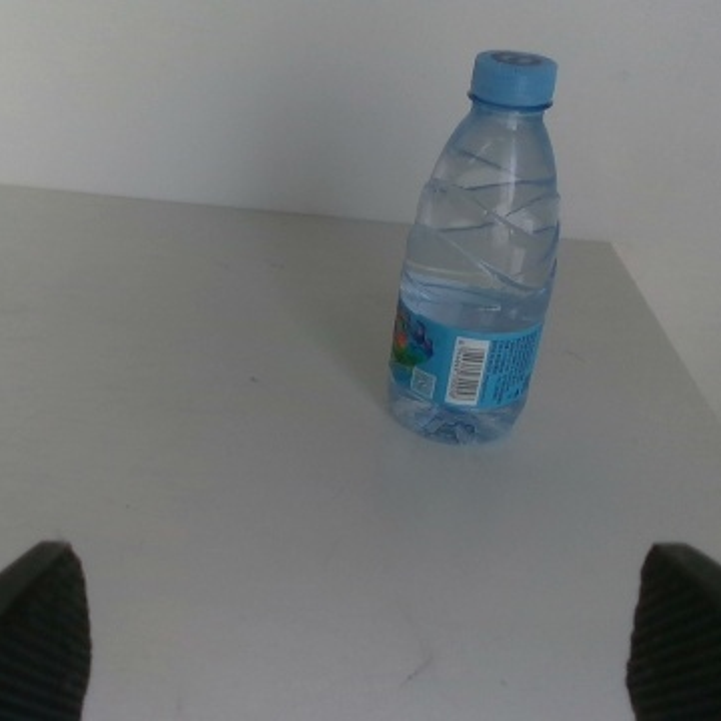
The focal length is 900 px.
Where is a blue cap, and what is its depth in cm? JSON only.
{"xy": [511, 81], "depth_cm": 34.4}
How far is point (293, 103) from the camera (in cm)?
59.7
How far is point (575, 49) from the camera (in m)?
0.57
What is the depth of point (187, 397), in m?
0.43
